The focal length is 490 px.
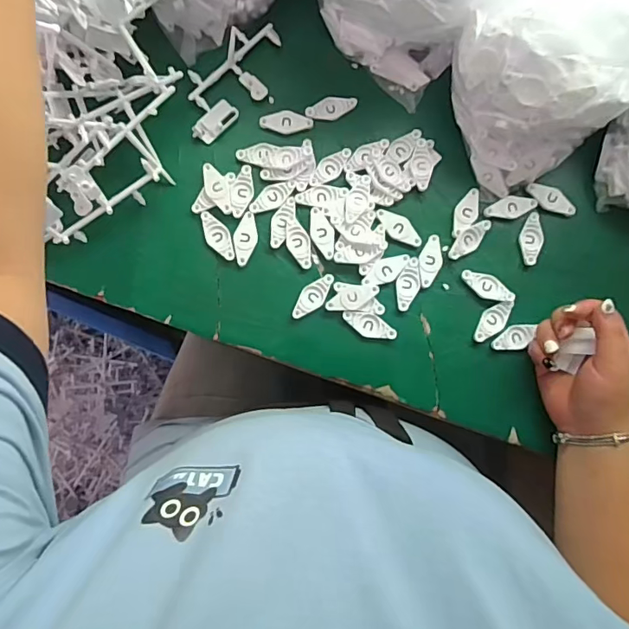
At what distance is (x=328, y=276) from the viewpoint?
489 mm

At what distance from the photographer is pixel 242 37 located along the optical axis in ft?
1.64

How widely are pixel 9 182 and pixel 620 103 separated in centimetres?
47.6

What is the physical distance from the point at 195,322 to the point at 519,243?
0.34 m

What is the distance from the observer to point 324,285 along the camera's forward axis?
0.49 m

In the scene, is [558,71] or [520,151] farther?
[520,151]

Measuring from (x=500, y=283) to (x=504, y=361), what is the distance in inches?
3.06

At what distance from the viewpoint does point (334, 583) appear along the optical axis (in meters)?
0.24

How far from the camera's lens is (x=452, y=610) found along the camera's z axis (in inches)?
9.69

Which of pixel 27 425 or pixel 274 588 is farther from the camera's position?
pixel 27 425

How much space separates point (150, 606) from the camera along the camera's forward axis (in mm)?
206

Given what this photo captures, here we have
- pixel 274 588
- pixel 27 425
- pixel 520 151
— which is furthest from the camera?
pixel 520 151

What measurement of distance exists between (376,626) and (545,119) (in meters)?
0.41

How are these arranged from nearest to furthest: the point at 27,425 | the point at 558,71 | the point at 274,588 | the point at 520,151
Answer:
the point at 274,588
the point at 27,425
the point at 558,71
the point at 520,151

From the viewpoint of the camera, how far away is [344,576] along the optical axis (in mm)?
247

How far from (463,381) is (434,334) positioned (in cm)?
5.4

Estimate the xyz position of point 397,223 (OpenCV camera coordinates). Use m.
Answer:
(0.084, -0.094, 0.497)

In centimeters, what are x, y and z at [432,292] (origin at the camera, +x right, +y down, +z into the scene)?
(11.7, -2.5, 49.5)

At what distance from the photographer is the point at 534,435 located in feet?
1.61

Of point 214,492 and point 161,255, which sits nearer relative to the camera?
point 214,492

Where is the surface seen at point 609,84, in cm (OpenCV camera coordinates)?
(25.3, -19.9, 42.0)

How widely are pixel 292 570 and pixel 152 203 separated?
36.9cm

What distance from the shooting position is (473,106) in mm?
468
